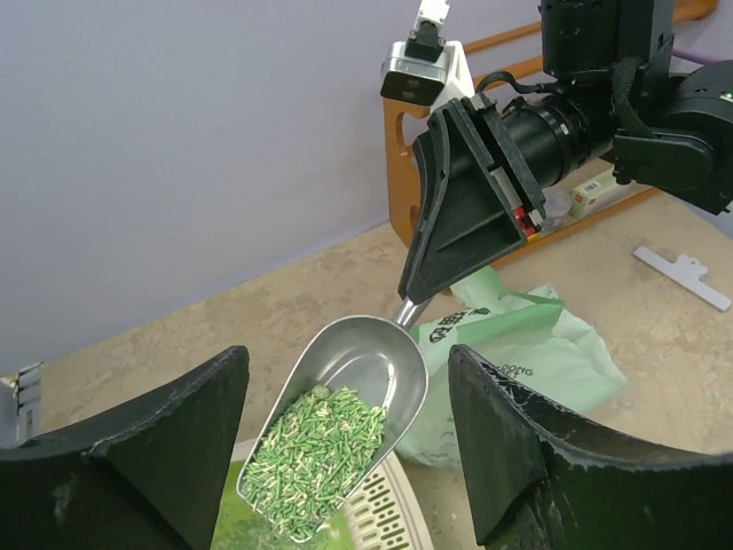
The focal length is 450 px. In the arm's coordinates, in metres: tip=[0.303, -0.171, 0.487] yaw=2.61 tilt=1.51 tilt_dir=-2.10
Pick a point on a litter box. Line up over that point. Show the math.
Litter box: at (380, 518)
Where the gripper would land: below the image
Error right in the image ≈ -0.017 m
Error up in the image ≈ 0.021 m
Image right, in the arm's axes = (cos(yaw), sin(yaw)) = (cos(2.61), sin(2.61)) = (-0.862, 0.507)
Image up, in the arm's axes = (-sin(yaw), cos(yaw)) = (-0.507, -0.862)
Move = error right × image right + error up × image up = -0.017 × (-0.862, 0.507) + 0.021 × (-0.507, -0.862) = (0.004, -0.027) m
Target = tip + move = (0.303, -0.171) + (0.004, -0.027) = (0.307, -0.198) m
Length of the move = √(0.004² + (-0.027)²) = 0.027 m
Lined up before moving (within 0.02 m)? 0.027 ≥ 0.02, so no
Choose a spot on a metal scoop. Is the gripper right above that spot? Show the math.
Metal scoop: at (368, 354)
Where the gripper would land: below the image
Error right in the image ≈ -0.006 m
Error up in the image ≈ 0.078 m
Image right, in the arm's axes = (cos(yaw), sin(yaw)) = (cos(2.61), sin(2.61)) = (-0.862, 0.507)
Image up, in the arm's axes = (-sin(yaw), cos(yaw)) = (-0.507, -0.862)
Move = error right × image right + error up × image up = -0.006 × (-0.862, 0.507) + 0.078 × (-0.507, -0.862) = (-0.034, -0.070) m
Target = tip + move = (0.303, -0.171) + (-0.034, -0.070) = (0.269, -0.241) m
Length of the move = √((-0.034)² + (-0.070)²) = 0.078 m
Lined up (within 0.02 m)? 0.078 ≥ 0.02, so no
